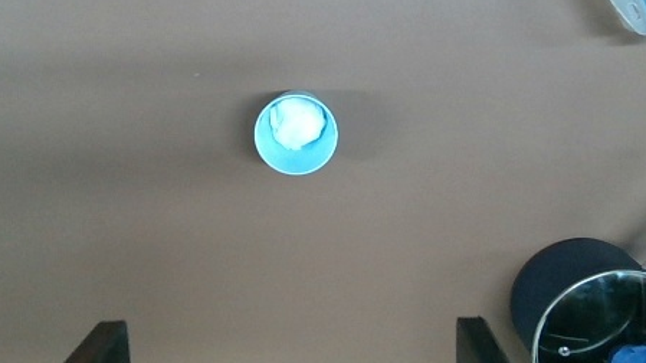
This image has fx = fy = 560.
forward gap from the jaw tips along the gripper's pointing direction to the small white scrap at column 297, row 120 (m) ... 0.430
